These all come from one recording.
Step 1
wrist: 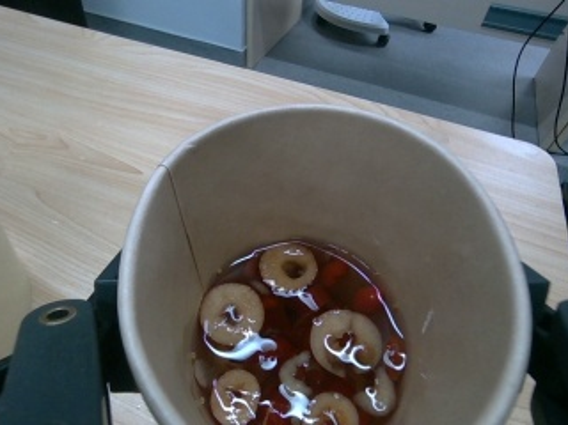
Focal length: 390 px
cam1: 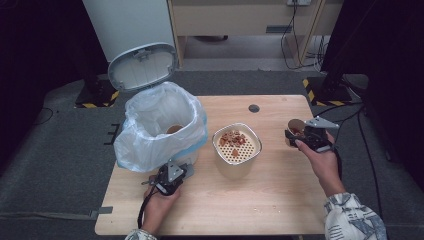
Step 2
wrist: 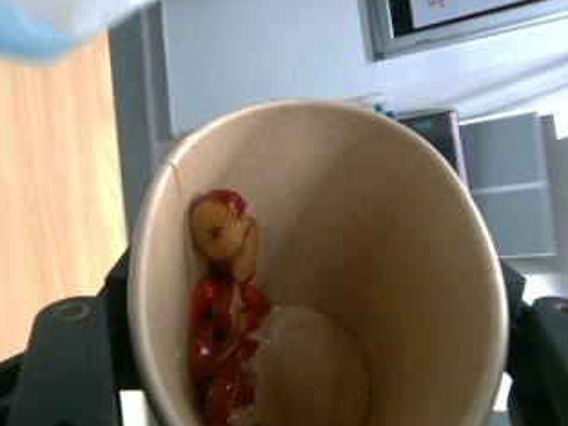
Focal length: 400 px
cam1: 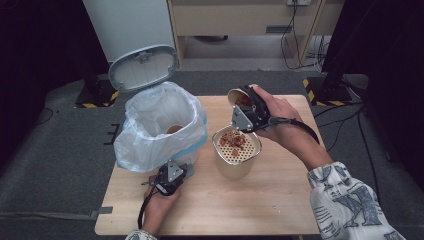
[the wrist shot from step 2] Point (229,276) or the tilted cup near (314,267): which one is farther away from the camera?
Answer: the tilted cup near (314,267)
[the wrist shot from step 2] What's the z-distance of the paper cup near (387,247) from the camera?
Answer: about 0.109 m
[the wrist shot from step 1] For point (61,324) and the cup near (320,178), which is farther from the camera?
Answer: the cup near (320,178)
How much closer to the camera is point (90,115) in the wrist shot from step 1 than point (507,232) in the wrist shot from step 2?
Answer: 1.627 m
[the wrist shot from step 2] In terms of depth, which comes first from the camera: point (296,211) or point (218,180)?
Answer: point (218,180)
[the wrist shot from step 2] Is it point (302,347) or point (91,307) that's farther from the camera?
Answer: point (302,347)
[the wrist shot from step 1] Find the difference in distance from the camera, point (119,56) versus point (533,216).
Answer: about 0.116 m
